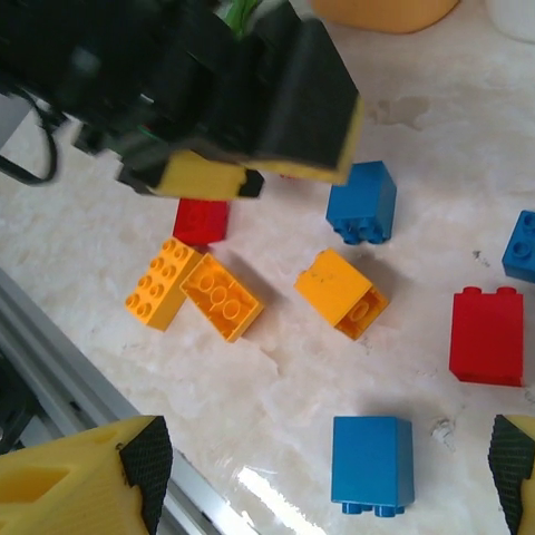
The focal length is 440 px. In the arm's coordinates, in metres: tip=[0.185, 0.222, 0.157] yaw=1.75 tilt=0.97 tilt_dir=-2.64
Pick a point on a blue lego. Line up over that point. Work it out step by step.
Blue lego: pixel (371, 463)
Spot straight below the gripper: (456, 463)
Error right in the picture ≈ -0.033 m
Error up in the picture ≈ 0.000 m
Picture right, in the arm's axes = (cos(yaw), sin(yaw)) = (cos(1.75), sin(1.75)) = (-0.178, 0.984)
Picture up, in the arm's axes = (-sin(yaw), cos(yaw)) = (-0.984, -0.178)
Move = error right · picture right + error up · picture up = -0.033 · (-0.178, 0.984) + 0.000 · (-0.984, -0.178) = (0.006, -0.032) m
Target = tip + move = (0.185, 0.222) + (0.006, -0.032) = (0.191, 0.190) m
Length of the move = √(0.006² + (-0.032)²) = 0.033 m
Lined up before moving (within 0.02 m)? 0.033 ≥ 0.02, so no
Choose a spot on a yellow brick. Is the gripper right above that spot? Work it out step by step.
Yellow brick: pixel (332, 284)
Spot straight below the gripper: (456, 463)
Error right in the picture ≈ -0.051 m
Error up in the picture ≈ 0.091 m
Picture right, in the arm's axes = (cos(yaw), sin(yaw)) = (cos(1.75), sin(1.75)) = (-0.178, 0.984)
Picture up, in the arm's axes = (-sin(yaw), cos(yaw)) = (-0.984, -0.178)
Move = error right · picture right + error up · picture up = -0.051 · (-0.178, 0.984) + 0.091 · (-0.984, -0.178) = (-0.080, -0.066) m
Target = tip + move = (0.185, 0.222) + (-0.080, -0.066) = (0.105, 0.156) m
Length of the move = √((-0.080)² + (-0.066)²) = 0.104 m
Lined up (within 0.02 m)? 0.104 ≥ 0.02, so no
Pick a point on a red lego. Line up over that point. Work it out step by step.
Red lego: pixel (488, 320)
Spot straight below the gripper: (456, 463)
Error right in the picture ≈ 0.028 m
Error up in the picture ≈ 0.059 m
Picture right, in the arm's axes = (cos(yaw), sin(yaw)) = (cos(1.75), sin(1.75)) = (-0.178, 0.984)
Picture up, in the arm's axes = (-sin(yaw), cos(yaw)) = (-0.984, -0.178)
Move = error right · picture right + error up · picture up = 0.028 · (-0.178, 0.984) + 0.059 · (-0.984, -0.178) = (-0.063, 0.017) m
Target = tip + move = (0.185, 0.222) + (-0.063, 0.017) = (0.122, 0.239) m
Length of the move = √((-0.063)² + 0.017²) = 0.065 m
Lined up before moving (within 0.02 m)? 0.065 ≥ 0.02, so no
